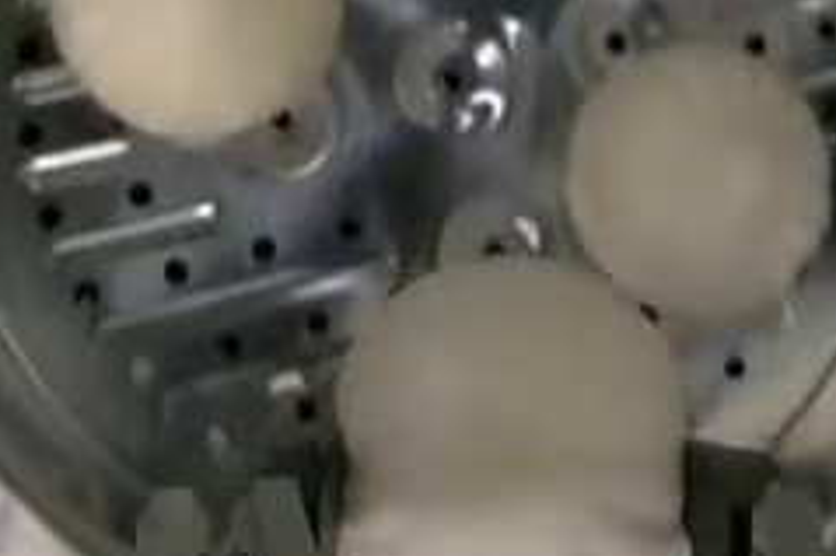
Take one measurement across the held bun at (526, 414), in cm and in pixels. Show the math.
Actual span ≈ 7.2 cm
Edges: (337, 414), (683, 414)
Span in the image = 683 - 337 = 346 px
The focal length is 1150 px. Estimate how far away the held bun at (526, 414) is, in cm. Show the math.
Distance = focal length · actual span / span in the image = 1150 · 7.2 / 346 = 23.9 cm
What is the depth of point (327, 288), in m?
0.321
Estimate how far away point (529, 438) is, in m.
0.229
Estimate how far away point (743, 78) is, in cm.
29.9
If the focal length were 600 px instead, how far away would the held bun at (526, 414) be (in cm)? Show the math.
Distance = focal length · actual span / span in the image = 600 · 7.2 / 346 = 12.5 cm
